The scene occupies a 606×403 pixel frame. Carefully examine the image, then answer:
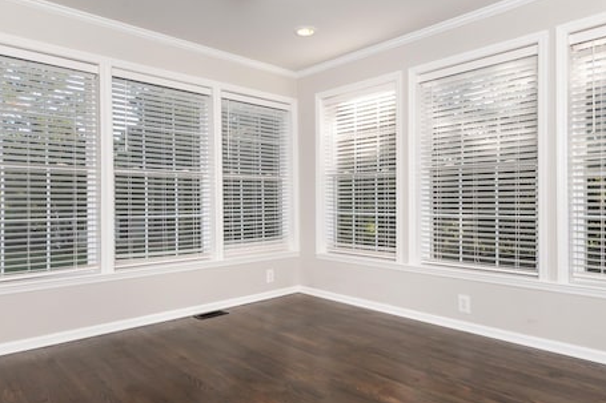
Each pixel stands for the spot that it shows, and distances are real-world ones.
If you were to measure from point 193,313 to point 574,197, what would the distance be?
3.52 m

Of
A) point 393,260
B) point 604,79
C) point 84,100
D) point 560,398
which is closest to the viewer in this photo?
point 560,398

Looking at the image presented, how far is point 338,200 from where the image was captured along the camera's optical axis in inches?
200

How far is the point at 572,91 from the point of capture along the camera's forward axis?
10.6 ft

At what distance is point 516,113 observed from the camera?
355 cm

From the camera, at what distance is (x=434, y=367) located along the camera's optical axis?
297 cm

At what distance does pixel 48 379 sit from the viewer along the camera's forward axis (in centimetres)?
275

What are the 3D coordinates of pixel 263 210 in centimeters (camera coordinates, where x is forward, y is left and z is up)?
(511, 49, -11)

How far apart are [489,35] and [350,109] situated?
1670mm

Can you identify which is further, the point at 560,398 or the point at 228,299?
the point at 228,299

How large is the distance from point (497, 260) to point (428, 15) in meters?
2.21

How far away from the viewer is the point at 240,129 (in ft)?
16.0

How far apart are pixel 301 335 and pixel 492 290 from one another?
1651 mm

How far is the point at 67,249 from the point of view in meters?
3.53

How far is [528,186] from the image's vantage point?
11.4 ft

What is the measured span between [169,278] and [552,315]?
3314mm

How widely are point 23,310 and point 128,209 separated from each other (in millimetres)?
1148

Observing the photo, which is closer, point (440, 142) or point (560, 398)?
point (560, 398)

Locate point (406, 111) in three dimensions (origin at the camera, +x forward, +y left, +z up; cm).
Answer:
(424, -103, 90)

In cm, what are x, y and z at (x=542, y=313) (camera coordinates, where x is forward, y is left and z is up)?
(334, -185, -86)

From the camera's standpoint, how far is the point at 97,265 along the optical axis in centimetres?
370

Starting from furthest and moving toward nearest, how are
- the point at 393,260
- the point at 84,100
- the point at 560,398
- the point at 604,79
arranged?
the point at 393,260 → the point at 84,100 → the point at 604,79 → the point at 560,398

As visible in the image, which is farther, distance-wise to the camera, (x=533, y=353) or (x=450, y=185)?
(x=450, y=185)
